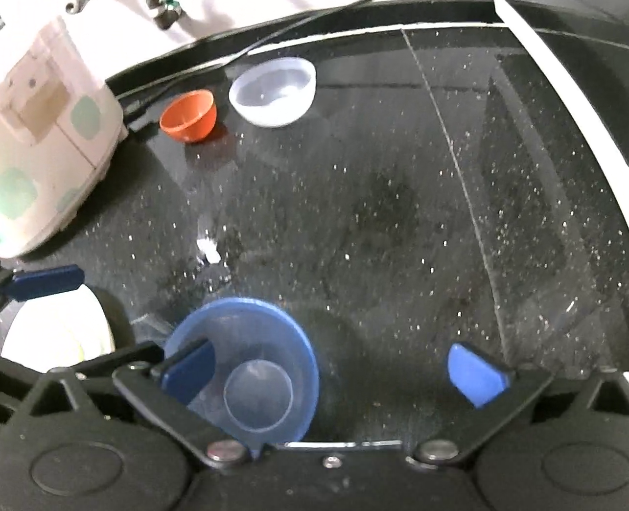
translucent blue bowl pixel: (268, 335)
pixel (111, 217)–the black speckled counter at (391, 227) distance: 11.4 in
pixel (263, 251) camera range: 11.4 in
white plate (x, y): (58, 335)
